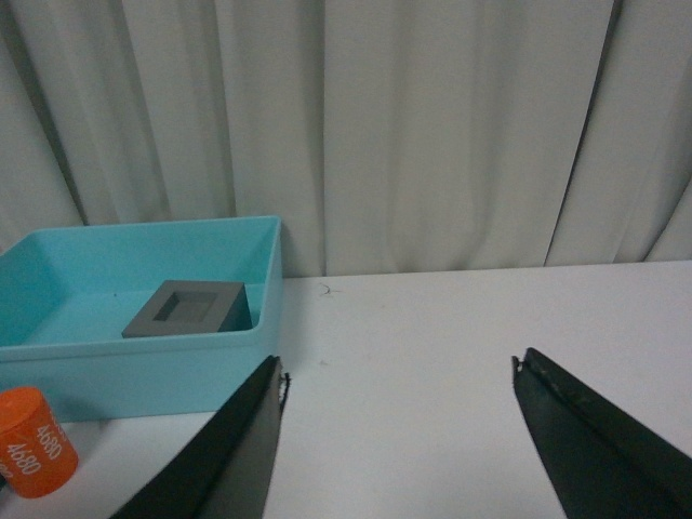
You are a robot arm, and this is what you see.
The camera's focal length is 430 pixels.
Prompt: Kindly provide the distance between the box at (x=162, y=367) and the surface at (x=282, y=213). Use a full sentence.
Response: The Euclidean distance from the box at (x=162, y=367) to the surface at (x=282, y=213) measures 0.258 metres.

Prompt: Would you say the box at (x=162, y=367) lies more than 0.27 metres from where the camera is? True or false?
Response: True.

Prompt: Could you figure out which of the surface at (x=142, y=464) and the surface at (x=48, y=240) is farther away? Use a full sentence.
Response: For the surface at (x=142, y=464) versus the surface at (x=48, y=240), the deeper object is the surface at (x=48, y=240).

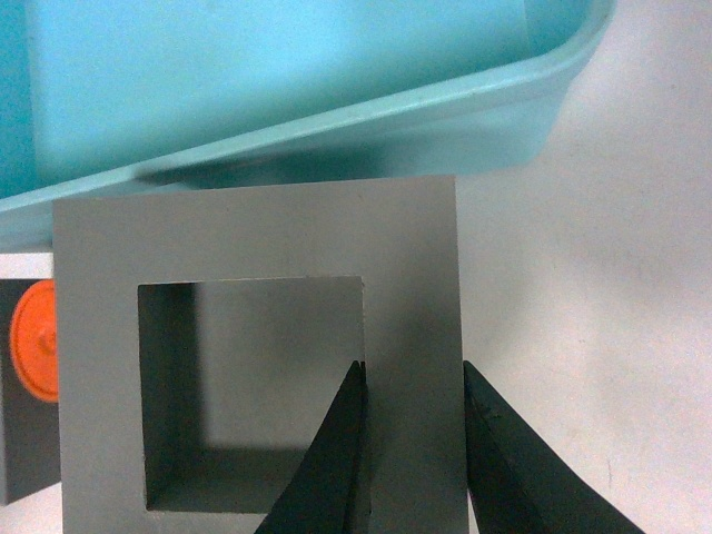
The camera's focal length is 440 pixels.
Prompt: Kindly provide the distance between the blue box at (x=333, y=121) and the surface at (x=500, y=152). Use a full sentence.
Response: The Euclidean distance from the blue box at (x=333, y=121) to the surface at (x=500, y=152) measures 0.073 metres.

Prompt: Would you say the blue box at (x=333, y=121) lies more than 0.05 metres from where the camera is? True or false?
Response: True.

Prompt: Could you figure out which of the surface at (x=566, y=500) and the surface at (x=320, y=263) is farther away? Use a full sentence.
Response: For the surface at (x=566, y=500) versus the surface at (x=320, y=263), the deeper object is the surface at (x=320, y=263).

